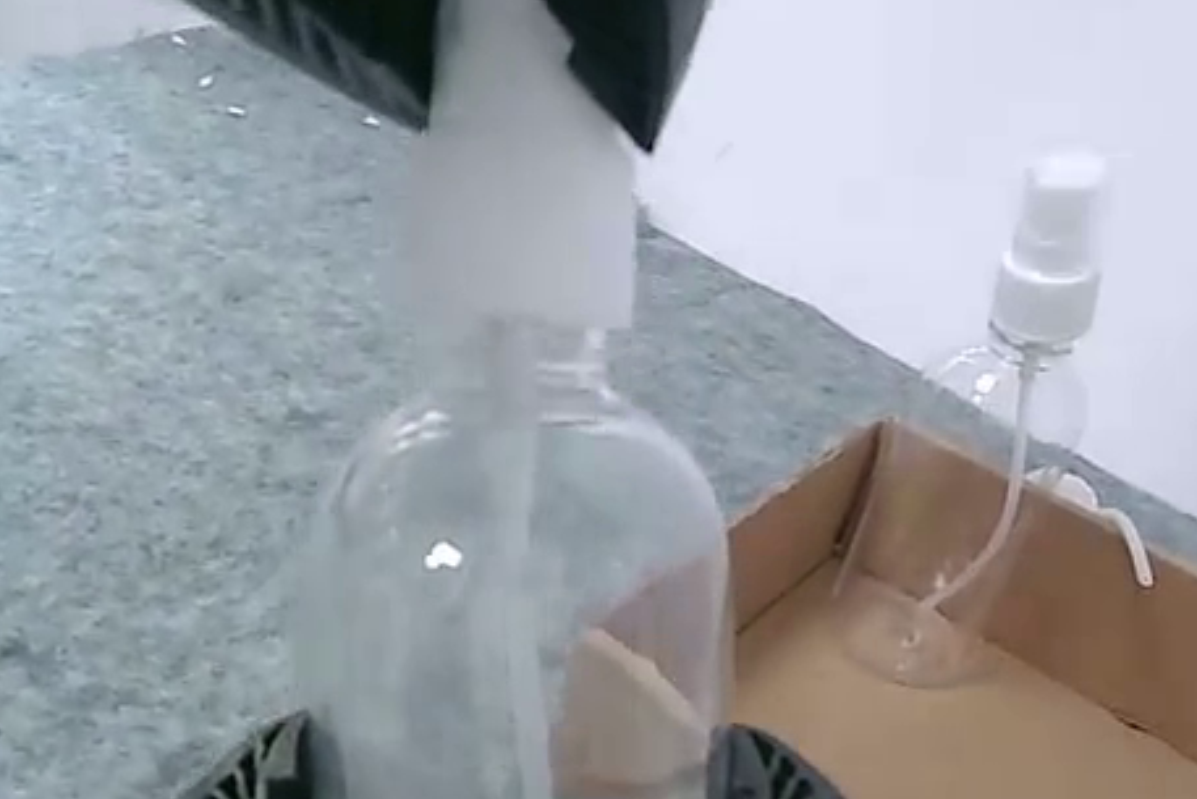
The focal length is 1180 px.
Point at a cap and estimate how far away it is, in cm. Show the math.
Position in the image: (1051, 265)
Edge pixels: (1011, 240), (1097, 255)
Apparent span = √((1097 - 1011)² + (255 - 240)²) = 87 px
Real span ≈ 2.2 cm
Depth = focal length · real span / apparent span = 1180 · 2.2 / 87 = 29.8 cm
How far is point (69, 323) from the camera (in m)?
0.427
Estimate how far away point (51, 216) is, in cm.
48.5
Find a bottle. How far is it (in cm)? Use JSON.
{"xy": [923, 577], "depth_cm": 37.1}
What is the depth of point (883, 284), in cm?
54.5
